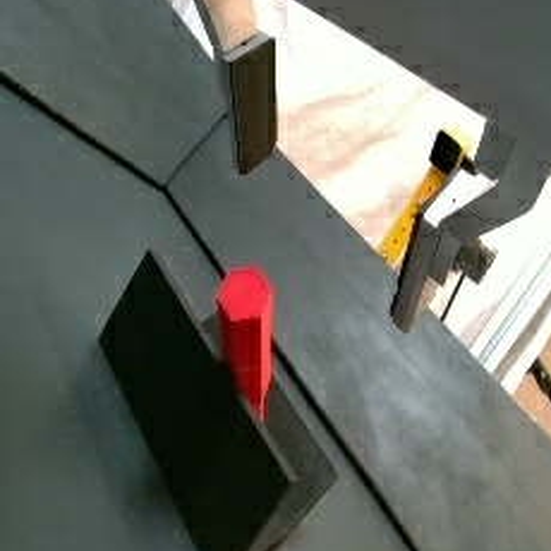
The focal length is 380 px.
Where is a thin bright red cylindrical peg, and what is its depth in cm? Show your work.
Position in the image: (243, 298)
Edges: (223, 342), (269, 342)
Apparent size = 269 - 223 = 46 px
Actual size ≈ 1.9 cm
Distance from the camera = focal length · actual size / apparent size = 380 · 1.9 / 46 = 15.7 cm
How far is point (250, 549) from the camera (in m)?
0.168
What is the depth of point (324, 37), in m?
0.706
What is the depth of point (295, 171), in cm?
59.2
